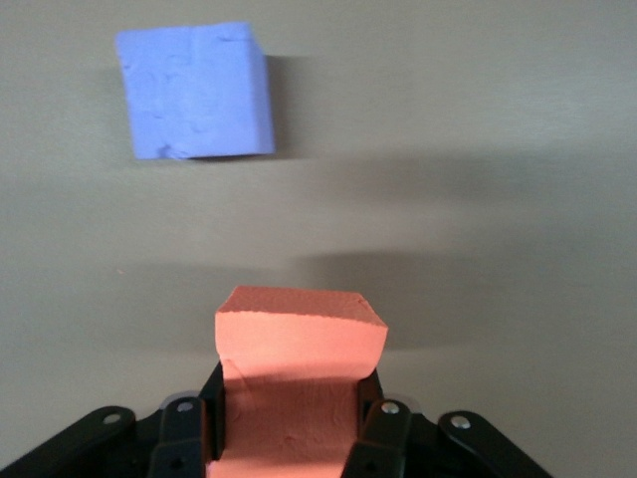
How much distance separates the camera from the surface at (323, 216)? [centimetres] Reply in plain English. Roughly 25.4 cm.
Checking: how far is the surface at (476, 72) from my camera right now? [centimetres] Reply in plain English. 23.3 cm.
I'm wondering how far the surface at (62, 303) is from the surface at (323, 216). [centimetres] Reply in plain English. Straight line: 19.5 cm.
